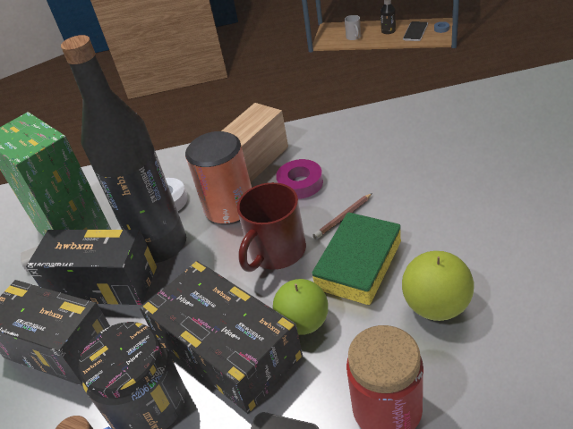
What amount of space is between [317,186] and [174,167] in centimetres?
24.4

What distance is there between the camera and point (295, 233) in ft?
2.395

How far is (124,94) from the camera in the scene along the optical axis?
2546 mm

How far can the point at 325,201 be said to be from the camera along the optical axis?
0.831 m

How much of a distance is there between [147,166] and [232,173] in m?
0.116

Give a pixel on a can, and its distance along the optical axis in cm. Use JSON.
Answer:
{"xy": [218, 174], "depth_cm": 76.3}

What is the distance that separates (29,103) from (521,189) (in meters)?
2.361

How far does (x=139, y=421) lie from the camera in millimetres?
581

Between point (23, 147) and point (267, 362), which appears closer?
point (267, 362)

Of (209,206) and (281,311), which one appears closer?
(281,311)

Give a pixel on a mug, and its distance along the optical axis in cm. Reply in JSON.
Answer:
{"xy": [274, 236], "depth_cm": 71.3}

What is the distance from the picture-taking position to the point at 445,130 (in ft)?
2.982

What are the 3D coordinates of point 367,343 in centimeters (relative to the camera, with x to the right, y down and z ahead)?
(7.3, 11.7, 53.7)

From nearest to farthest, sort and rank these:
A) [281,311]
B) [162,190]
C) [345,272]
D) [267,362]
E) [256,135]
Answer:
1. [267,362]
2. [281,311]
3. [345,272]
4. [162,190]
5. [256,135]

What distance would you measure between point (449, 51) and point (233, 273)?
195.1 cm

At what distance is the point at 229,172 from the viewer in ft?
2.519

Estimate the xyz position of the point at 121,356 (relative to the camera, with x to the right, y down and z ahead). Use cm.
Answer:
(-15.8, 13.6, 57.2)

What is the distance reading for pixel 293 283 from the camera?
25.92 inches

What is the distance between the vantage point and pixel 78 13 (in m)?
2.736
